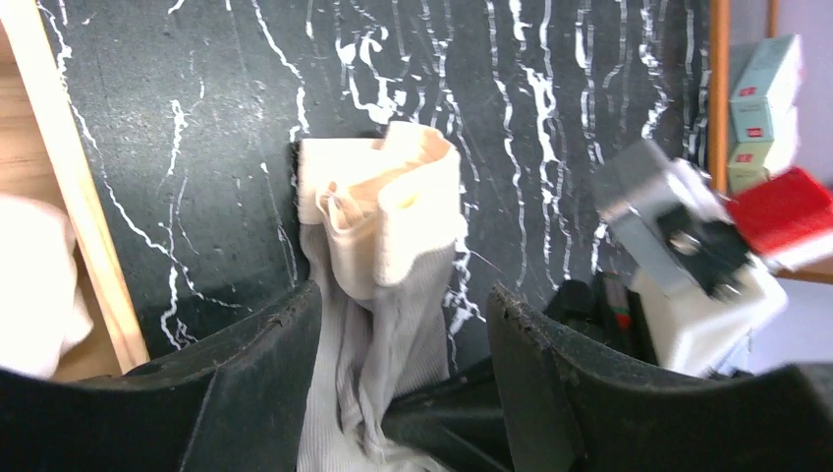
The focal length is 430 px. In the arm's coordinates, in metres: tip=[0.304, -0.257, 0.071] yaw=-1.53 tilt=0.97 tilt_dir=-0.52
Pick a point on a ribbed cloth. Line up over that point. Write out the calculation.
Ribbed cloth: at (380, 216)
Spot straight below the gripper: (342, 273)
Offset right in the image: about 0.009 m
Offset up in the image: about 0.025 m
Image right, in the arm's axes = (cos(yaw), sin(yaw)) = (cos(-1.53), sin(-1.53)) = (0.041, -0.999)
Image up, in the arm's axes = (-sin(yaw), cos(yaw)) = (0.999, 0.041)
Move = offset right * image right + offset up * image up = 0.009 * (0.041, -0.999) + 0.025 * (0.999, 0.041) = (0.025, -0.008) m
New position = tip + move = (0.304, -0.257) + (0.025, -0.008) = (0.329, -0.265) m
Length of the move = sqrt(0.025^2 + (-0.008)^2) = 0.026 m
Lined up before the move (within 0.02 m)? 0.026 >= 0.02, so no
